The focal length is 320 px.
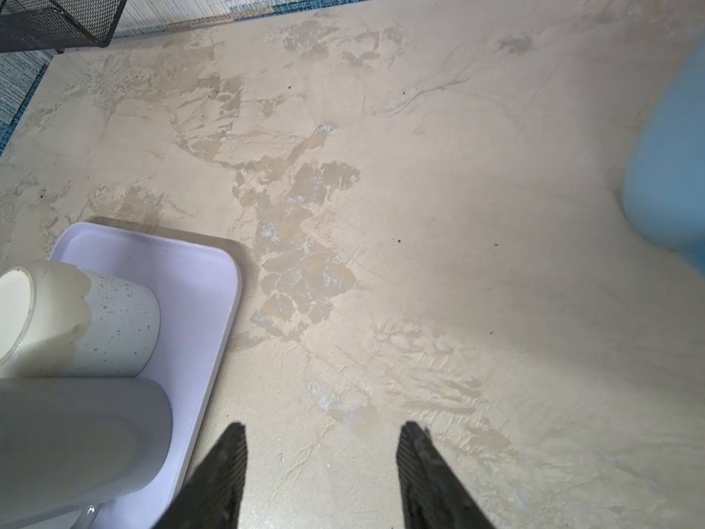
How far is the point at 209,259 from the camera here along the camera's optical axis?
28.2 cm

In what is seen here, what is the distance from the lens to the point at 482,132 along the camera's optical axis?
248 mm

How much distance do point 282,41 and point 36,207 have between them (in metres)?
0.39

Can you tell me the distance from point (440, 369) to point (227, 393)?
159 mm

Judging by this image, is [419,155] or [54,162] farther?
[54,162]

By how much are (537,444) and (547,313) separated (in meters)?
0.07

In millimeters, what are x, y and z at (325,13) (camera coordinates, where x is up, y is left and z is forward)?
(247, 29, 336)

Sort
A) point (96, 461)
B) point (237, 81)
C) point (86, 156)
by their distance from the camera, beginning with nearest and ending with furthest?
point (96, 461)
point (237, 81)
point (86, 156)

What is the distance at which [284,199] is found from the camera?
0.28 metres

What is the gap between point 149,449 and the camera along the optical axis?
0.23 metres

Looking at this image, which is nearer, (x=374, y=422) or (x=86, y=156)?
(x=374, y=422)

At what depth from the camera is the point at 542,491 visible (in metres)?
0.18

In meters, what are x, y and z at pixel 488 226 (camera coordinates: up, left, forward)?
(0.024, -0.090, 0.227)

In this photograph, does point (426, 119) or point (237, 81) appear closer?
point (426, 119)

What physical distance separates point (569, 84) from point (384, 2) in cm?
18.6

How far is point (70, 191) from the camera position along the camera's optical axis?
0.39 metres

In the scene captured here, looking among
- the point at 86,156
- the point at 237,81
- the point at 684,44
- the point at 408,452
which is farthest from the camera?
the point at 86,156

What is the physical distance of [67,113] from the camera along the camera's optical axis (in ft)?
1.47

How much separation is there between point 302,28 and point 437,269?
0.29 m

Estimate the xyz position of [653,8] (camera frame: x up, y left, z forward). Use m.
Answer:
(0.163, -0.203, 0.239)

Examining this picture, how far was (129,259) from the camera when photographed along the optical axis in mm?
313

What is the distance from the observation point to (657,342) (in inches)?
7.33

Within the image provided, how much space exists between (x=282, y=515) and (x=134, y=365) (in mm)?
164
